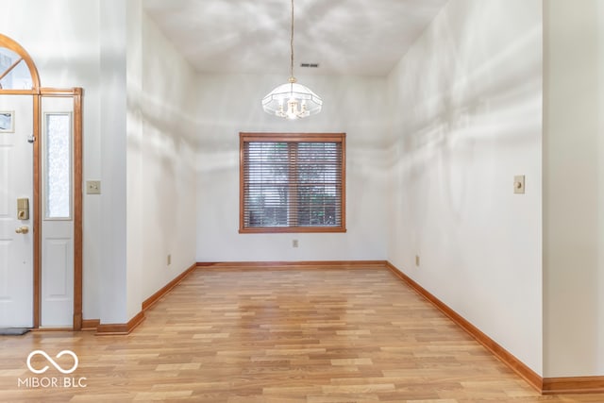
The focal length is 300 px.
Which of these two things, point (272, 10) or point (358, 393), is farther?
point (272, 10)

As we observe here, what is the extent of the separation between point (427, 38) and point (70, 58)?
3.64m

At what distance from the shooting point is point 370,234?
16.5ft

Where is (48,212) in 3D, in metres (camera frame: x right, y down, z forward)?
(-2.26, 0.10, 2.71)

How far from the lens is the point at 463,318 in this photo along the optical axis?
2.72 m

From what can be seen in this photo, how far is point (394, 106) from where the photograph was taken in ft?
15.5

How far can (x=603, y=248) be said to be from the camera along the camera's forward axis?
5.96ft

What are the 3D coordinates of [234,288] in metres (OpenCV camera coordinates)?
(-0.87, 1.12, 3.91)

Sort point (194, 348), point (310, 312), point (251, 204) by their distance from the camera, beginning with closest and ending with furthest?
point (194, 348) → point (310, 312) → point (251, 204)

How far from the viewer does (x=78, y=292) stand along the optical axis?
8.89ft

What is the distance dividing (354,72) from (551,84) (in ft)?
11.1

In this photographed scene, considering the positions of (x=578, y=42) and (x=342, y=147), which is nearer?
(x=578, y=42)

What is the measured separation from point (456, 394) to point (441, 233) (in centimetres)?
165

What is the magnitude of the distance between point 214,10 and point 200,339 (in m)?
3.22

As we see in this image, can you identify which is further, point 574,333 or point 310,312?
point 310,312

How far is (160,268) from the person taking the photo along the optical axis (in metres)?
3.64

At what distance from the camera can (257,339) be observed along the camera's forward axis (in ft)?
8.32

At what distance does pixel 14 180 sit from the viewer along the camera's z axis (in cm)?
268

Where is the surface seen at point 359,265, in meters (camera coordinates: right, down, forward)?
(0.94, 1.06, 5.01)

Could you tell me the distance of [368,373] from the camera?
2.06 metres

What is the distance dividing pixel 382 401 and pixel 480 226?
154 cm

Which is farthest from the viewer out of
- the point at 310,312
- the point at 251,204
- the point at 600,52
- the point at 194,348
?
the point at 251,204

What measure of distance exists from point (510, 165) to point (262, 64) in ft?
11.9
